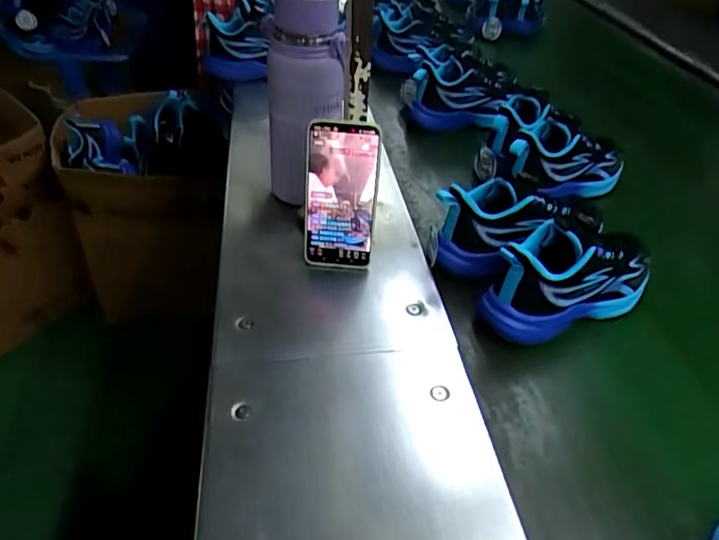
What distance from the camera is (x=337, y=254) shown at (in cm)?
62.1

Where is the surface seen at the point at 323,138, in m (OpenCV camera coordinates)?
(-0.037, -0.137, 0.565)

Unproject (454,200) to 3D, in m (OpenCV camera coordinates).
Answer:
(0.106, -0.077, 0.604)

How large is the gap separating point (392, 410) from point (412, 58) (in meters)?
0.82

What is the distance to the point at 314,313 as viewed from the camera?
575mm

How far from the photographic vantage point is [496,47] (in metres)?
1.52

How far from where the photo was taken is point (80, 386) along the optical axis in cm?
156.6

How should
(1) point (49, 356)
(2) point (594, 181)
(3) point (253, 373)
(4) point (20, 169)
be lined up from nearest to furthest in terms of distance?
1. (3) point (253, 373)
2. (2) point (594, 181)
3. (4) point (20, 169)
4. (1) point (49, 356)

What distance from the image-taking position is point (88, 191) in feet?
3.83

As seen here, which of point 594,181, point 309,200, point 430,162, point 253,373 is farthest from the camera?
point 430,162

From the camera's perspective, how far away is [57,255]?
1321mm

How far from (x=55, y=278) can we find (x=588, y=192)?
1.27 m

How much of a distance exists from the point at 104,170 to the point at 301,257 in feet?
2.45

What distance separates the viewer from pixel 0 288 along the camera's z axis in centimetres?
138.4

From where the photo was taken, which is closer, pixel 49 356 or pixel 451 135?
pixel 451 135

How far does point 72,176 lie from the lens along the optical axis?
3.765 ft

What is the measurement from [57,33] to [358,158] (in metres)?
1.36

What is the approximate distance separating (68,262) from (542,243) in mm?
1192

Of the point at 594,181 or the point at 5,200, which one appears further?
the point at 5,200

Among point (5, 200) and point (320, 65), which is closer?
point (320, 65)

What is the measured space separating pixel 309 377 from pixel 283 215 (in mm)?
274

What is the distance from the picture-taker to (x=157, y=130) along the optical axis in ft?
3.94

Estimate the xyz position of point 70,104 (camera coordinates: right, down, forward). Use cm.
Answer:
(-75.7, -43.3, 141.7)
